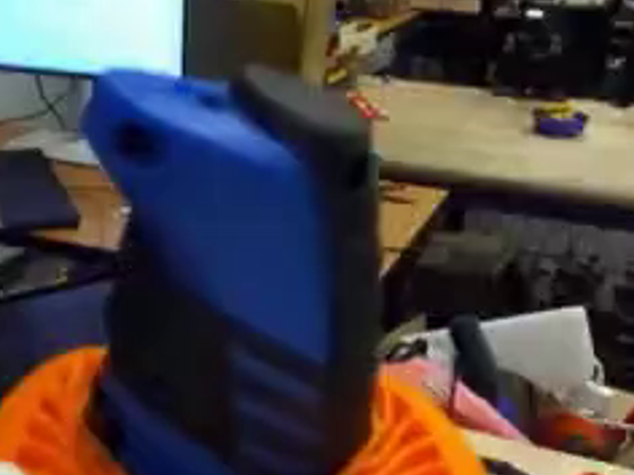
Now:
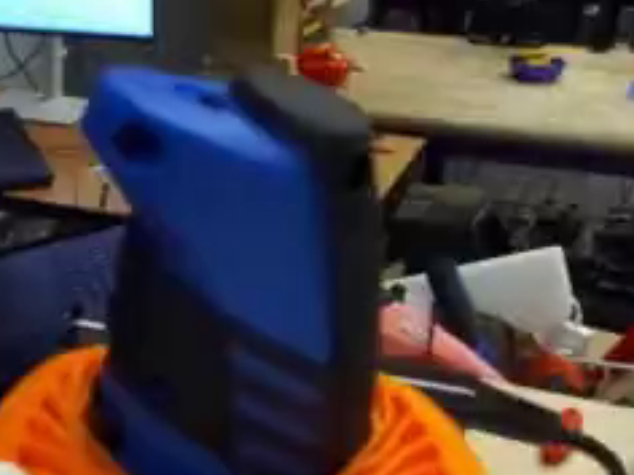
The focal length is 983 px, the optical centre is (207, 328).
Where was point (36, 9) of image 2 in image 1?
[67, 52]
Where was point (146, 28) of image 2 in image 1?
[174, 70]
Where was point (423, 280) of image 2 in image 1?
[444, 334]
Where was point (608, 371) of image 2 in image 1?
[629, 435]
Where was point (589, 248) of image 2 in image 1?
[610, 302]
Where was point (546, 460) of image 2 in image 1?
out of view
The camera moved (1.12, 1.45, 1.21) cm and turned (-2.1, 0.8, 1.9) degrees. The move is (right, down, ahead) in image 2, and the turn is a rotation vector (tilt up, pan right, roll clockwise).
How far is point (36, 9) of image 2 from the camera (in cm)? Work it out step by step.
In image 1: (67, 52)
Lens distortion: small
Corrected for the turn = (67, 52) rotated by (2.1, -0.8, -1.9) degrees = (42, 17)
Disparity in y = 17 - 9 = 8 px, too small to triangulate
Depth ≈ 196.2 cm
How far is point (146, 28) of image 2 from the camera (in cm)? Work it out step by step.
In image 1: (174, 70)
Lens distortion: small
Corrected for the turn = (174, 70) rotated by (2.1, -0.8, -1.9) degrees = (151, 32)
Disparity in x = 151 - 146 = 5 px, too small to triangulate
Depth ≈ 188.8 cm
